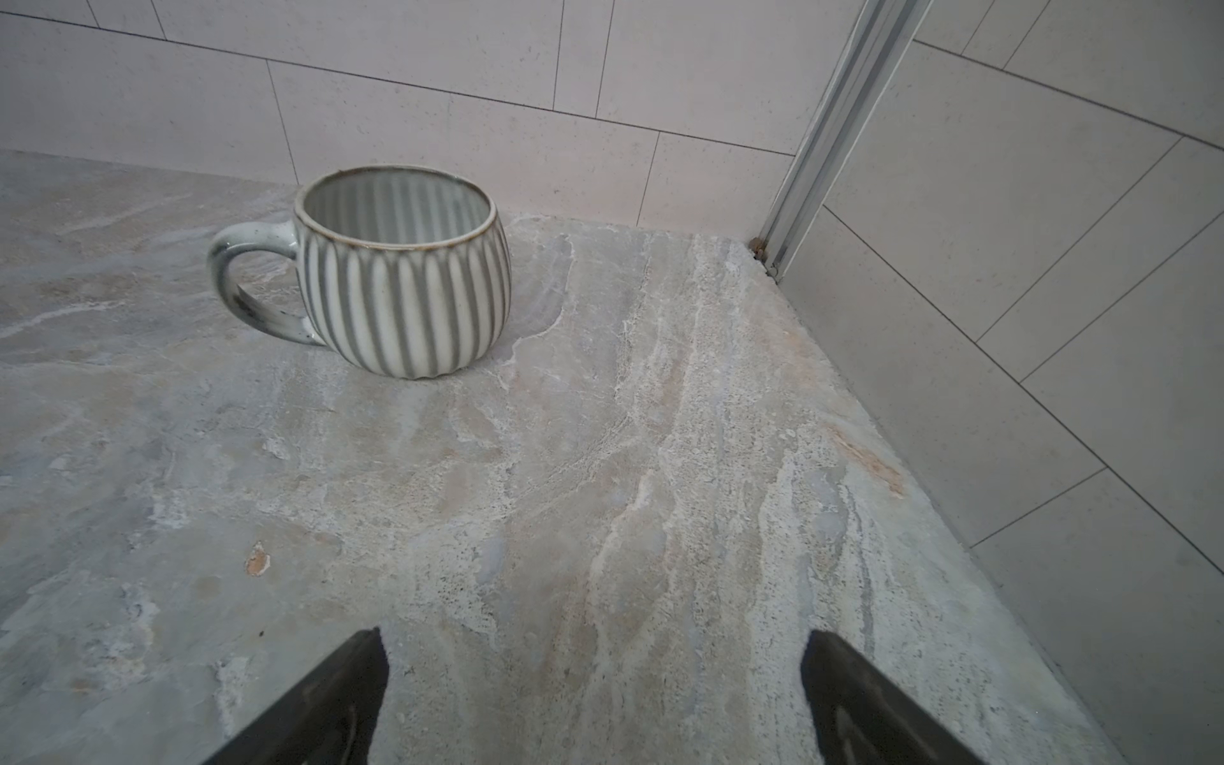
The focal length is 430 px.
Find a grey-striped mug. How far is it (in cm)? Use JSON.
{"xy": [435, 256], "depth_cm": 18.2}
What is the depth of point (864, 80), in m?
0.361
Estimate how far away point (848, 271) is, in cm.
39.7
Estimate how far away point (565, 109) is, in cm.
36.7
